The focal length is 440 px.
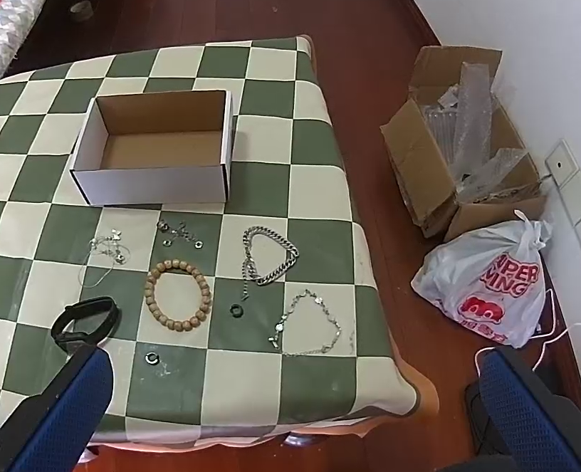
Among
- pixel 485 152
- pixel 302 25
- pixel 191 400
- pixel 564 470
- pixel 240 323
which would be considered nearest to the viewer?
pixel 564 470

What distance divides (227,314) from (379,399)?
0.596 ft

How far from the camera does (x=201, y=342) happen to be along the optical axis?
0.43 meters

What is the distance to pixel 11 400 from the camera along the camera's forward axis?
1.251 feet

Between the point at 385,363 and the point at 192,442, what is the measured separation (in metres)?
0.22

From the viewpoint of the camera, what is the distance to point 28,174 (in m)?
0.53

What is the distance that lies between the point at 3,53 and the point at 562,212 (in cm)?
123.3

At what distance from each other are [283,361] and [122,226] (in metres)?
0.24

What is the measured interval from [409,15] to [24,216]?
153.2 centimetres

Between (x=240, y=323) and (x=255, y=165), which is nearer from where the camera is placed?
(x=240, y=323)

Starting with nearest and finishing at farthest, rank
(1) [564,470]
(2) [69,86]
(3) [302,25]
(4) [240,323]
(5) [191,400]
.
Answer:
(1) [564,470] < (5) [191,400] < (4) [240,323] < (2) [69,86] < (3) [302,25]

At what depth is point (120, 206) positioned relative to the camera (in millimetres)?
509

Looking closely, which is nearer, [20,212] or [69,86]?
[20,212]

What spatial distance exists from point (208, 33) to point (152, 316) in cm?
124.1

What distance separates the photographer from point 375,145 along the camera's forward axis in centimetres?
117.6

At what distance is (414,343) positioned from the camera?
0.90m

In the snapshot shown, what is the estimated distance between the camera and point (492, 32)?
100.9cm

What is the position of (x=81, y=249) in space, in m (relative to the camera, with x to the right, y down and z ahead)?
(-0.246, 0.017, 0.478)

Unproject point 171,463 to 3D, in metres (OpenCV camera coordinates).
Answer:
(-0.229, 0.440, 0.748)

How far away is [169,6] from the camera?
58.37 inches

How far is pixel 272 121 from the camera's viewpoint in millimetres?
589

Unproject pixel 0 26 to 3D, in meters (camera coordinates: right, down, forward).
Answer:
(-0.625, -0.441, 0.710)

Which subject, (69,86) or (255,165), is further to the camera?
(69,86)
